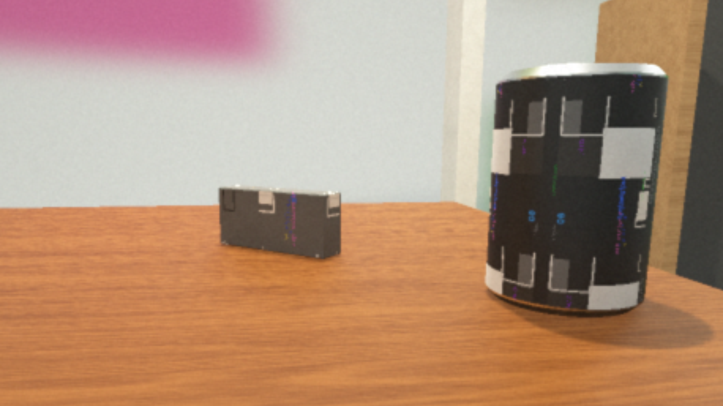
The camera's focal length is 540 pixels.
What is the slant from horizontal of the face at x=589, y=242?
90 degrees
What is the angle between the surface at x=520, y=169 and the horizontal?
90 degrees
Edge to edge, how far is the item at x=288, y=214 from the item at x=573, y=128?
0.11 m
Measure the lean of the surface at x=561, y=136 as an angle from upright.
0 degrees
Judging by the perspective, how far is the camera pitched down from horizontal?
7 degrees
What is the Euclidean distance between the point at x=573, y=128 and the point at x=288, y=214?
0.20 m
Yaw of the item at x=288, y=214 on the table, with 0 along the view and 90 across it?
59 degrees
